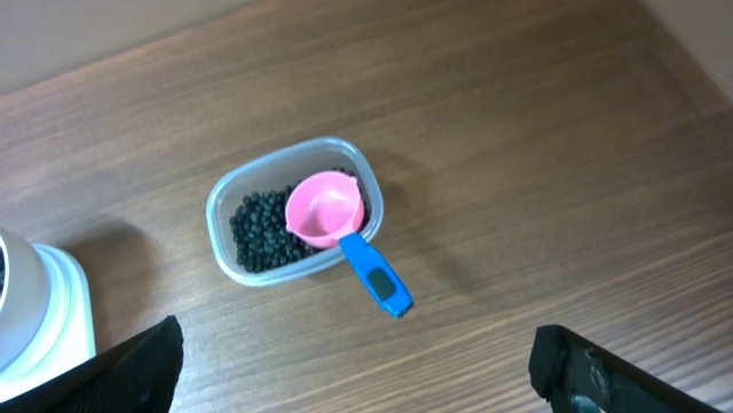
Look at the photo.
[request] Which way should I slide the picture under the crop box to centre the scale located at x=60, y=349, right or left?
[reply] right
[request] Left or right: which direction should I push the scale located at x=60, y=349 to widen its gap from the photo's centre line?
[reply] left
